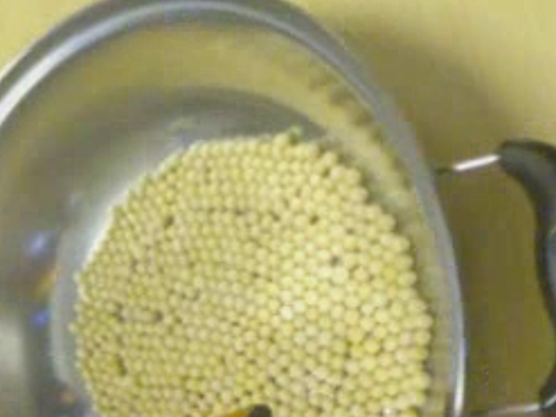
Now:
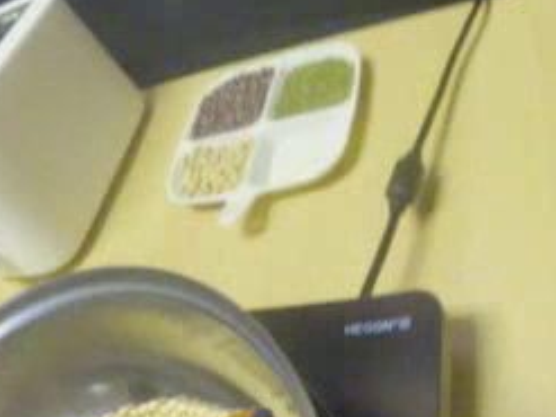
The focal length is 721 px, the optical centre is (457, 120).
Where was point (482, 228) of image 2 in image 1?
[15, 22]
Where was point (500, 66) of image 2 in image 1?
out of view
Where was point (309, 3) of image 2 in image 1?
out of view
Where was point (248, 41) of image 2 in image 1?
out of view
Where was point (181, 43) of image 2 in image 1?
out of view
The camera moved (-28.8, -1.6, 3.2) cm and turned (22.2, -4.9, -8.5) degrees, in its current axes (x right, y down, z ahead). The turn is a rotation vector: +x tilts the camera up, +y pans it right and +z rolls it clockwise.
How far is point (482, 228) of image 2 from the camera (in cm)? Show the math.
Match in image 1: (15, 22)
Lens distortion: too large to triangulate
Depth ~ 42.5 cm
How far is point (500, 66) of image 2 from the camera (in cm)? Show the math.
Match in image 1: out of view, so can't triangulate
Depth ~ 53.0 cm
